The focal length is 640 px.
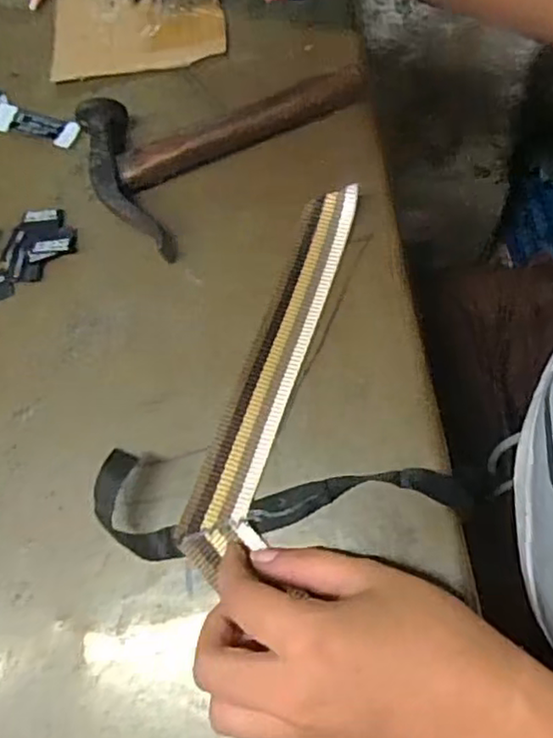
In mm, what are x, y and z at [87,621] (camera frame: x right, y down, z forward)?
(-88, 117, 340)

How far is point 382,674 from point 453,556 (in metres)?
0.083

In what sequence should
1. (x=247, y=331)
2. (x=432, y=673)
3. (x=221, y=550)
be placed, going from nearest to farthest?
1. (x=432, y=673)
2. (x=221, y=550)
3. (x=247, y=331)

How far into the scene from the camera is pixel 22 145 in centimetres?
44.4

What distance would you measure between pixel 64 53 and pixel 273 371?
0.295 m

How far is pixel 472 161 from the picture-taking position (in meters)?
0.788

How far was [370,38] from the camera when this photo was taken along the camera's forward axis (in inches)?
23.45

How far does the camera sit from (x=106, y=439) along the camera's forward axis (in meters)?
0.368

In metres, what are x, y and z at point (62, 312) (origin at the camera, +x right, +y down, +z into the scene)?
(-0.127, -0.036, 0.399)

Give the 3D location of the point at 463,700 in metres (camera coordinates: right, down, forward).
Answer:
(0.070, 0.119, 0.249)

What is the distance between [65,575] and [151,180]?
0.230m

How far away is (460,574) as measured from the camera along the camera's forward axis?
0.315 m

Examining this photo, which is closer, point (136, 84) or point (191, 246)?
point (191, 246)

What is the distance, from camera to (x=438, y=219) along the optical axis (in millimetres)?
921

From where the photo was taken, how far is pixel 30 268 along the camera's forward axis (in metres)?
0.407

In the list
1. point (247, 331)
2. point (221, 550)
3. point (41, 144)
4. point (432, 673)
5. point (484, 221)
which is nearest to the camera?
point (432, 673)

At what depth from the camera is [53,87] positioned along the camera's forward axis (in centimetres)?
45.9

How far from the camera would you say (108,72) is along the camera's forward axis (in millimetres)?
453

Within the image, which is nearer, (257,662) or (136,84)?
(257,662)

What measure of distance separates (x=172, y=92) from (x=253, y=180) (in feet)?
0.313

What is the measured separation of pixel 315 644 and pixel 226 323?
0.606ft

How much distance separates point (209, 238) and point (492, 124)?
494 mm

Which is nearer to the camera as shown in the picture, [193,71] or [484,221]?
[193,71]
